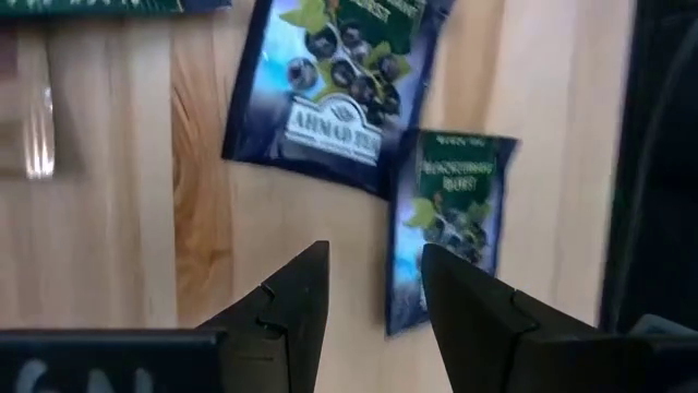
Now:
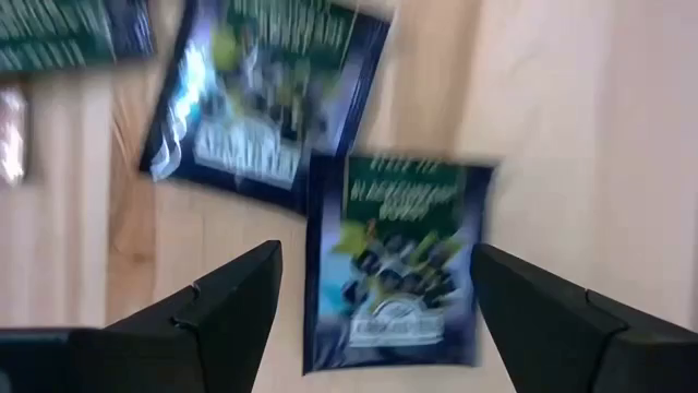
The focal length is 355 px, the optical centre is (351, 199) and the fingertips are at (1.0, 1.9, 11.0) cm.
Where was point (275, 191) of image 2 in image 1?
[364, 169]
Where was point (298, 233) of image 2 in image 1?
[380, 210]
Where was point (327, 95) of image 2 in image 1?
[402, 72]
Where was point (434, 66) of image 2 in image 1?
[474, 49]
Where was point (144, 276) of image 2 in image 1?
[221, 275]
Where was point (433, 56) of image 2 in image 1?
[473, 40]
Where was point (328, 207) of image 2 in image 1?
[406, 182]
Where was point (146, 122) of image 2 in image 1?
[224, 92]
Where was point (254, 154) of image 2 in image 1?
[343, 131]
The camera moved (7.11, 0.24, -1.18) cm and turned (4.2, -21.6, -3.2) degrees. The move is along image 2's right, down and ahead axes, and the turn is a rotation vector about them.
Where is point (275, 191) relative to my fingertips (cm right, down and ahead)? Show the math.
Same point in image 1: (364, 169)
Lens distortion: small
With the camera's turn undone = (364, 169) rotated by (-4.2, 21.6, 3.2) degrees = (508, 199)
Shift in x = 508 - 275 = 233 px
Pixels from centre = 508 - 351 = 157 px
Depth = (focal length * move right - pixels from centre * move ahead) / shift = (355 * 7.11 - 157 * (-1.18)) / 233 = (2524.05 - (-185.26)) / 233 = 2709.31 / 233 = 11.6 cm
Right of the camera = (x - centre x) * depth / focal length = (275 - 351) * 11.6 / 355 = -2.5 cm
Down from the camera = (y - centre y) * depth / focal length = (191 - 199) * 11.6 / 355 = -0.3 cm
From the fingertips = (right, down, depth) - fingertips = (-2.5, -0.3, 11.6) - (1.0, 1.9, 11.0) = (-3.5, -2.2, 0.6) cm
Would closing now pinch that exact spot? no
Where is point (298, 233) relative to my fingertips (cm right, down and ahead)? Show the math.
Same point in image 1: (380, 210)
Lens distortion: small
With the camera's turn undone = (380, 210) rotated by (-4.2, 21.6, 3.2) degrees = (525, 245)
Shift in x = 525 - 298 = 227 px
Pixels from centre = 525 - 351 = 174 px
Depth = (focal length * move right - pixels from centre * move ahead) / shift = (355 * 7.11 - 174 * (-1.18)) / 227 = (2524.05 - (-205.32)) / 227 = 2729.37 / 227 = 12.0 cm
Right of the camera = (x - centre x) * depth / focal length = (298 - 351) * 12.0 / 355 = -1.8 cm
Down from the camera = (y - centre y) * depth / focal length = (233 - 199) * 12.0 / 355 = 1.1 cm
From the fingertips = (right, down, depth) - fingertips = (-1.8, 1.1, 12.0) - (1.0, 1.9, 11.0) = (-2.8, -0.8, 1.0) cm
Would closing now pinch that exact spot? maybe
